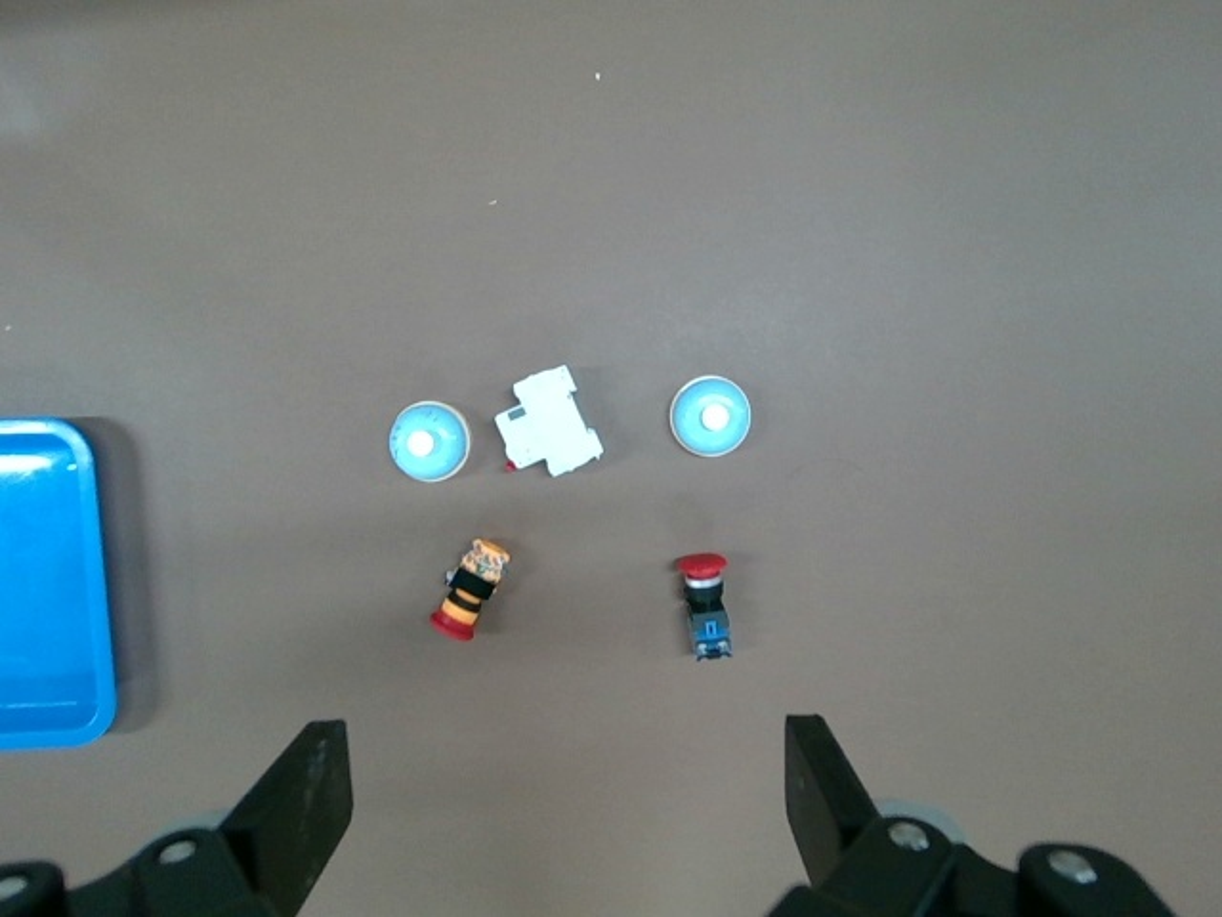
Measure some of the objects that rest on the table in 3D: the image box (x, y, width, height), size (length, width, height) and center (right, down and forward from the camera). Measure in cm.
light blue round disc: [390, 401, 82, 82]; [5.9, 5.6, 4.1]; [-13.9, -1.3, 57.8] cm
light blue round disc: [670, 376, 80, 81]; [6.1, 5.9, 2.8]; [7.7, -3.2, 58.1] cm
toy figurine with red hat: [676, 552, 57, 109]; [7.8, 3.3, 3.2]; [7.4, 11.6, 59.1] cm

